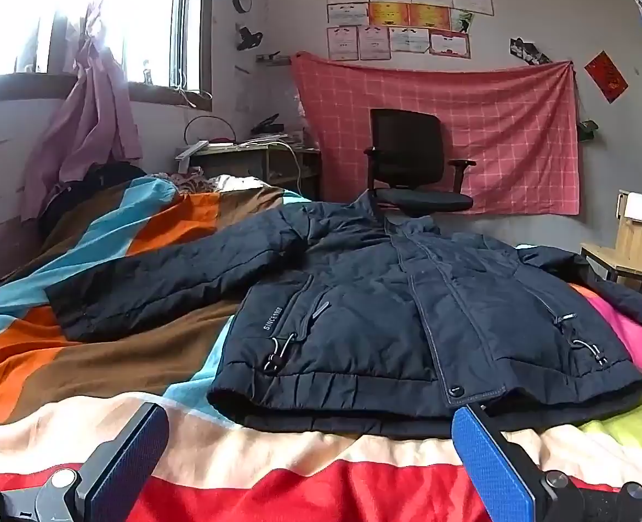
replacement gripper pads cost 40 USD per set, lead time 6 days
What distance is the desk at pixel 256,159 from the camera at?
116.0 centimetres
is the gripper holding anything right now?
No, nothing between the jaws
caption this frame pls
A dark navy jacket is laid out on a multicoloured striped bed cover, with an open gripper in the foreground.
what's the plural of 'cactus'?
Cacti or cactuses
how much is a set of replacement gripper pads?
A set costs 40 USD.
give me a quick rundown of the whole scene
It's a bedroom with a dark jacket spread out on a brightly striped bed cover. Behind the bed are a black office chair, a cluttered desk by the window and a pink checked cloth hung on the wall. Certificates are stuck up above the cloth, and two gripper jaws show at the bottom of the frame.
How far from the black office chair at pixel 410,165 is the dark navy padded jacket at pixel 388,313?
170.8 centimetres
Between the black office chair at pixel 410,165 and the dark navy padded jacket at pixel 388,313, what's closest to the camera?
the dark navy padded jacket
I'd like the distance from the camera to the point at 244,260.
53.3 centimetres
